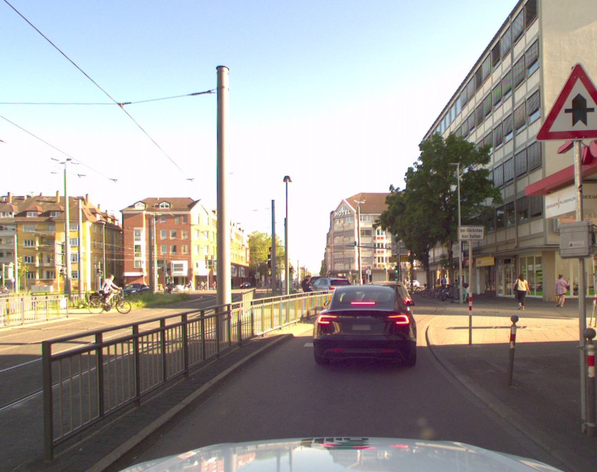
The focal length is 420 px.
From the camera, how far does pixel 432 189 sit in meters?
27.4

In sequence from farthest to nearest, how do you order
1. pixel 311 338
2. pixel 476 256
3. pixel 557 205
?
pixel 476 256, pixel 311 338, pixel 557 205

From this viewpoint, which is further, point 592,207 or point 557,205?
point 557,205

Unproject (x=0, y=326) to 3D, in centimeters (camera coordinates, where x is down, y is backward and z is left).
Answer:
(285, -1359, 921)

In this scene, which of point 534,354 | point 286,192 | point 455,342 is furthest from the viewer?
point 286,192

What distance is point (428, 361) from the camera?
7444 millimetres

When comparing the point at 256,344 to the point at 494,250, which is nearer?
the point at 256,344

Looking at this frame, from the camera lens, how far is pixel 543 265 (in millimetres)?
24301

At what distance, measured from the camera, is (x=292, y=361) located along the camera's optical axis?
25.6ft

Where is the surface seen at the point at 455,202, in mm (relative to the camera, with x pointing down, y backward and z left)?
(-2109, -26995, -10358)

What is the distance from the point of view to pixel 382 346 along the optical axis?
21.9 ft

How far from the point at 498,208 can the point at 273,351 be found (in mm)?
28027

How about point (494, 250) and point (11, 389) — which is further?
point (494, 250)

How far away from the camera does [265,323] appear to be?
10410 mm

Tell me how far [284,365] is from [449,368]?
2888 mm

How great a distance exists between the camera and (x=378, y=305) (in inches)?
268

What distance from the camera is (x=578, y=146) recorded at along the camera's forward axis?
13.1ft

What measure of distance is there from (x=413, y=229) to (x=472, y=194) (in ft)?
14.4

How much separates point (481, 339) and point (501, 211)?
2517 cm

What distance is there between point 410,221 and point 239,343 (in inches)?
843

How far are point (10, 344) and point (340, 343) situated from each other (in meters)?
8.29

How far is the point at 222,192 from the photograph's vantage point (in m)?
10.2

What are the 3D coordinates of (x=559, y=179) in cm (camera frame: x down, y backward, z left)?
(-108, -799, -515)
